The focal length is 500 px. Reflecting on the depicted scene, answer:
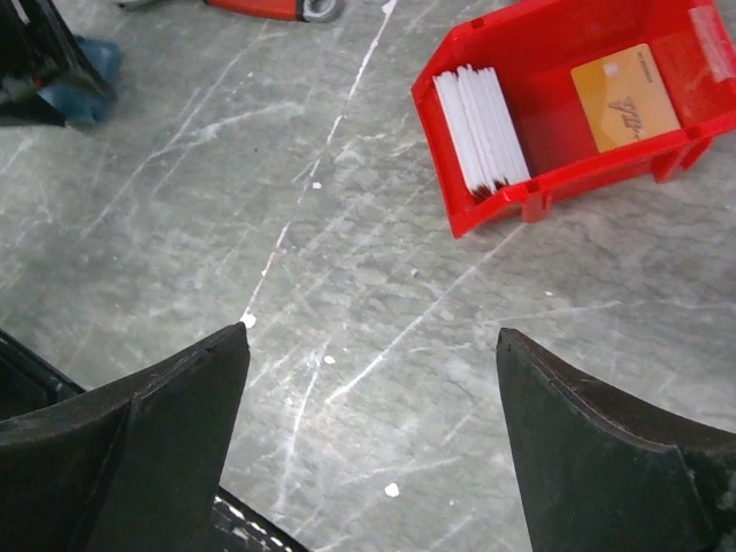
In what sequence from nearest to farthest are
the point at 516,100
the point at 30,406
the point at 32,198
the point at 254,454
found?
the point at 516,100, the point at 254,454, the point at 30,406, the point at 32,198

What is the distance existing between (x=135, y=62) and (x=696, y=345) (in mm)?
540

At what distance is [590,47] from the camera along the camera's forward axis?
13.58 inches

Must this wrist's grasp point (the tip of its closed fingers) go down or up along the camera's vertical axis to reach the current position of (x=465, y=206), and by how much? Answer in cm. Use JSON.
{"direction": "up", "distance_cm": 6.4}

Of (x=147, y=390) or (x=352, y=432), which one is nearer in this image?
(x=147, y=390)

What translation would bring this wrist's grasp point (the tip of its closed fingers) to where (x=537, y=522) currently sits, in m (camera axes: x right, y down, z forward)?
(0.036, 0.035, -0.043)

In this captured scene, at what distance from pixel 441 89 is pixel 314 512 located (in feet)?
1.057

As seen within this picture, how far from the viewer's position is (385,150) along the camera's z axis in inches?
15.75

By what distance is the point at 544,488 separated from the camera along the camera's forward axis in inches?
3.97

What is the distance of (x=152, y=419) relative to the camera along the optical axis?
92 mm

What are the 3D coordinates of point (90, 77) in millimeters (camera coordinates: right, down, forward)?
(-240, -172, 439)

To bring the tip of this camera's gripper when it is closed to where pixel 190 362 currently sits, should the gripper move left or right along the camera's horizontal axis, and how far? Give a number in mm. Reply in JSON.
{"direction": "left", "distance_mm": 39}

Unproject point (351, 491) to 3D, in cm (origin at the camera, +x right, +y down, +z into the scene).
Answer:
(-1.2, 16.1, 37.4)

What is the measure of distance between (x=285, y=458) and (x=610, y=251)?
0.942 ft

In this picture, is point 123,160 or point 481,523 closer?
point 481,523

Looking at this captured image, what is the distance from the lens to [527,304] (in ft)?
1.153

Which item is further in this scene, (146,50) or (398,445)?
(146,50)

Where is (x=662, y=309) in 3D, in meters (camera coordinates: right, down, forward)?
(0.197, 0.023, 0.323)

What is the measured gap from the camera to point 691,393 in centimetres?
31.2

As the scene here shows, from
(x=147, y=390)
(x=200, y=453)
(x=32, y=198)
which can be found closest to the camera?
(x=147, y=390)

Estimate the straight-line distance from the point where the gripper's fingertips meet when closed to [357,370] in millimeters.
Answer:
241

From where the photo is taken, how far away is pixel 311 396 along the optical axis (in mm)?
394

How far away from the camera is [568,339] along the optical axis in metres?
0.340

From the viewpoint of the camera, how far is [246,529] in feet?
1.300

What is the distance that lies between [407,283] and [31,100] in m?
0.376

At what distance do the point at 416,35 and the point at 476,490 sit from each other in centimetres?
35.4

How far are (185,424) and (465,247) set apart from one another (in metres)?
0.291
